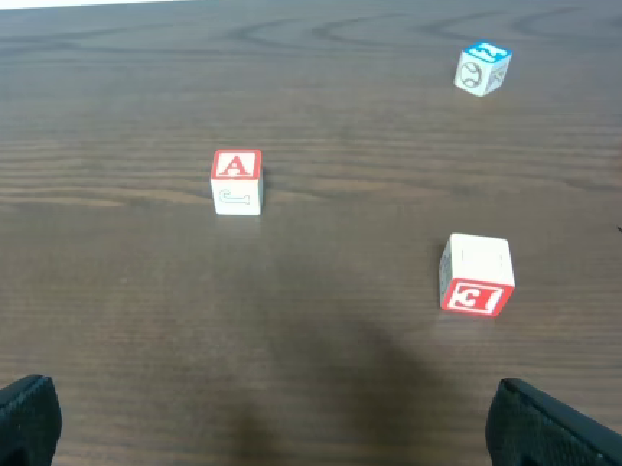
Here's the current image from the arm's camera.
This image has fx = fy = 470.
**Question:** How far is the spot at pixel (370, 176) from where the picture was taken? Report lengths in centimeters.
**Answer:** I'd say 33.6 centimeters.

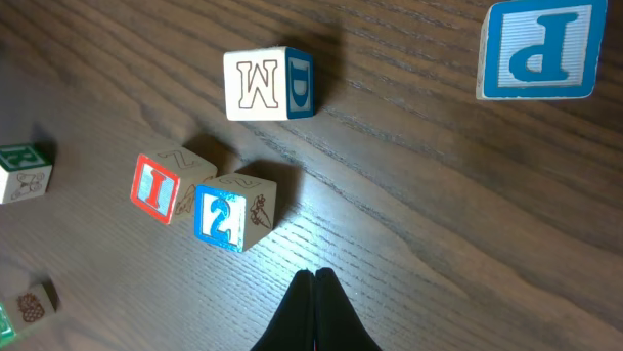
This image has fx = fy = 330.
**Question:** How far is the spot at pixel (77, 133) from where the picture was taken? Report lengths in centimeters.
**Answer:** I'd say 23.4 centimeters.

